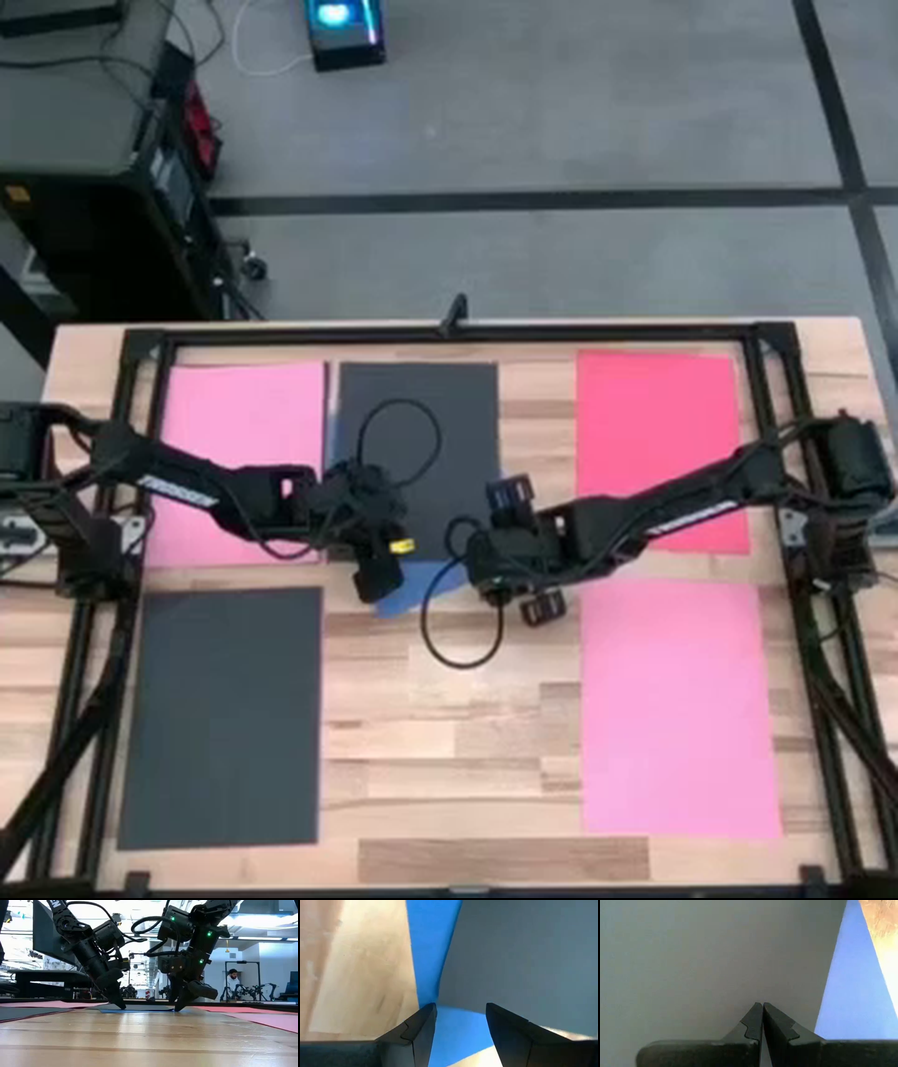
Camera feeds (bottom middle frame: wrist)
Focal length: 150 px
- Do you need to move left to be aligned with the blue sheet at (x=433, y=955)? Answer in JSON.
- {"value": true}
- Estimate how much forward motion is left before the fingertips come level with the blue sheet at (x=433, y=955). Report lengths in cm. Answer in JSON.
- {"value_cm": 1.1}
